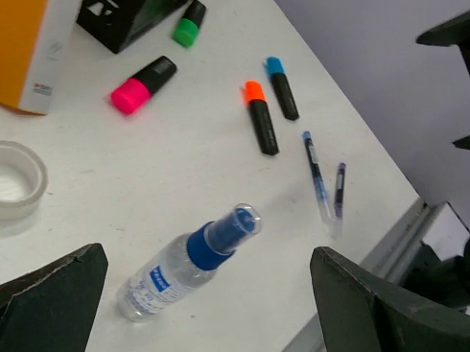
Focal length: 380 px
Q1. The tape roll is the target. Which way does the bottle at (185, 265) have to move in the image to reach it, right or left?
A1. left

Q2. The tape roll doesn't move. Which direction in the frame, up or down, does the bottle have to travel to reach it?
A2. up

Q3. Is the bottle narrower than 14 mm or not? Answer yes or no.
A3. No.

